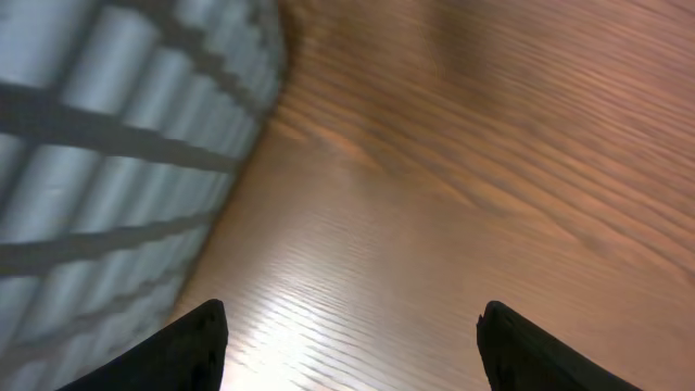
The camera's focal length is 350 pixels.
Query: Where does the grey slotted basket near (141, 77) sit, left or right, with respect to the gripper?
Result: Left
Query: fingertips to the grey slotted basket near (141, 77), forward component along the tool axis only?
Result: 0.034 metres
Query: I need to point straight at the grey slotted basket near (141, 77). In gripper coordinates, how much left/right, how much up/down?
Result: 0.058 metres left, 0.059 metres up
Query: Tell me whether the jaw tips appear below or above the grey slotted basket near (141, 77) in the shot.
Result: Below
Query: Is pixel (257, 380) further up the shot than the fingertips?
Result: No
